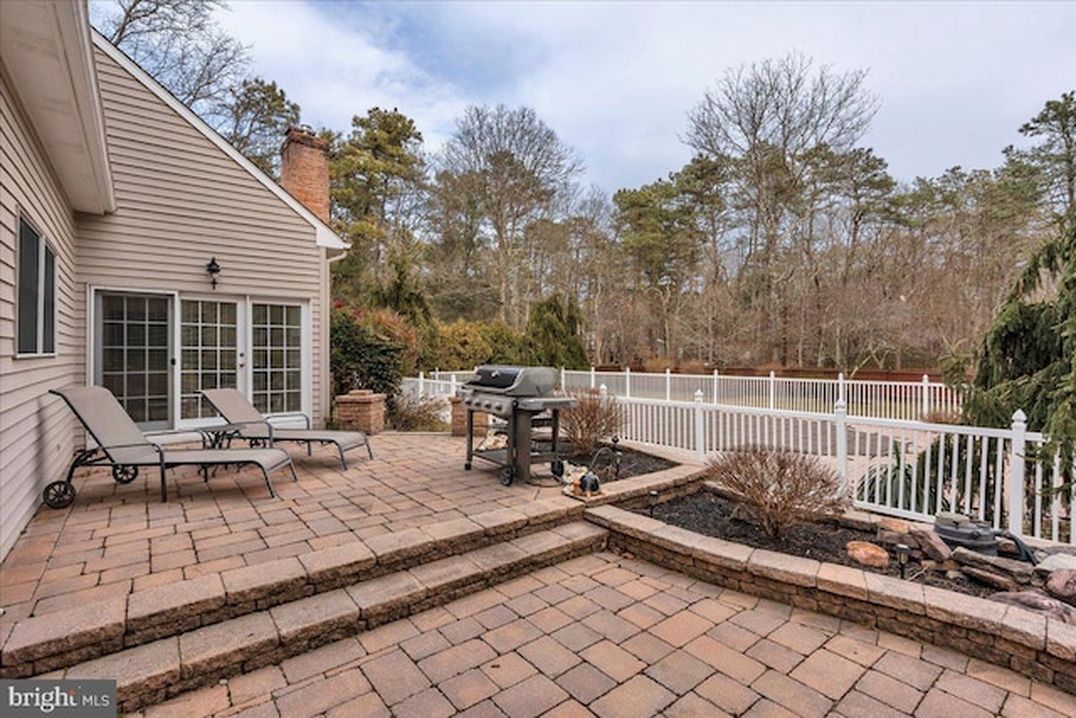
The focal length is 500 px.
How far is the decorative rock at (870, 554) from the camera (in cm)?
302.7
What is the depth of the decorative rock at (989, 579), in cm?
283.0
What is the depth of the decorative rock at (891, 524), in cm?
350.8
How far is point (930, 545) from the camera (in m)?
3.127
